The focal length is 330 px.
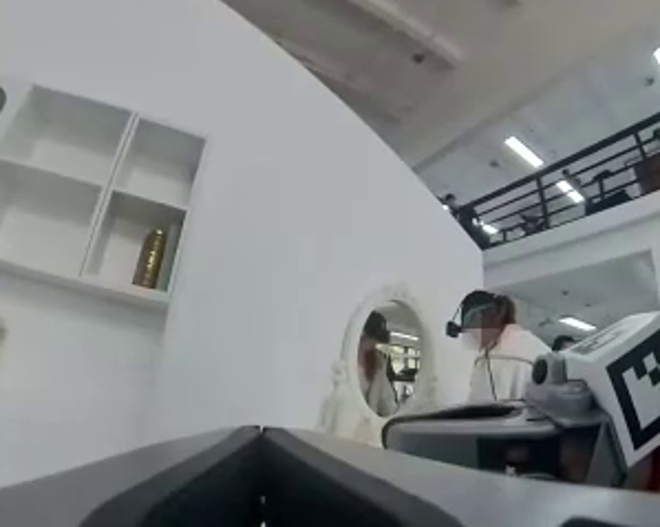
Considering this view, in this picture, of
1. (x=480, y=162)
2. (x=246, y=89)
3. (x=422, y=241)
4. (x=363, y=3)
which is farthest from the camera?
(x=480, y=162)

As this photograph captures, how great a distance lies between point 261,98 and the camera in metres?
1.629

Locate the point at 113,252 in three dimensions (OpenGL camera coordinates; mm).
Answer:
(-808, 45, -1082)

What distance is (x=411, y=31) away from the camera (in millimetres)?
4894

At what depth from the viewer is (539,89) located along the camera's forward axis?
4.400 meters

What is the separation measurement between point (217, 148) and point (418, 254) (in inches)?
49.46

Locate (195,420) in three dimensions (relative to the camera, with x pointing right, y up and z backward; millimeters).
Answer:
(-487, -595, -1103)

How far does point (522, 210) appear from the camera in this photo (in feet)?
15.342

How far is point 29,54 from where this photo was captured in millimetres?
1008

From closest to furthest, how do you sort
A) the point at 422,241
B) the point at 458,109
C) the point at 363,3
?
the point at 422,241, the point at 363,3, the point at 458,109

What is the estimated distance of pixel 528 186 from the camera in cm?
655.4

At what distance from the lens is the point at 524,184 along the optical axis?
435.9 centimetres

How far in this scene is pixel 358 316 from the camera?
1.576 meters

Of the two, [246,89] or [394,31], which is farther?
[394,31]

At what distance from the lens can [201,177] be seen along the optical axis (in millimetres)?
1108

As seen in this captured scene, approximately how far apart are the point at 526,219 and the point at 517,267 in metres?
1.060

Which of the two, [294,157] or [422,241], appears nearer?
[294,157]

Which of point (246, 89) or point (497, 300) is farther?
point (246, 89)

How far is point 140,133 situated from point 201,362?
36.62 inches

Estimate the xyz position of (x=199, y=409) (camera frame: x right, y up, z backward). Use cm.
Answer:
(-47.5, -55.6, -112.3)

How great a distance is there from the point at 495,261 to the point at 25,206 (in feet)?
15.900

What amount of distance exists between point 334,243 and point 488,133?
5.812 m

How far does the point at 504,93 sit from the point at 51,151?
5862mm
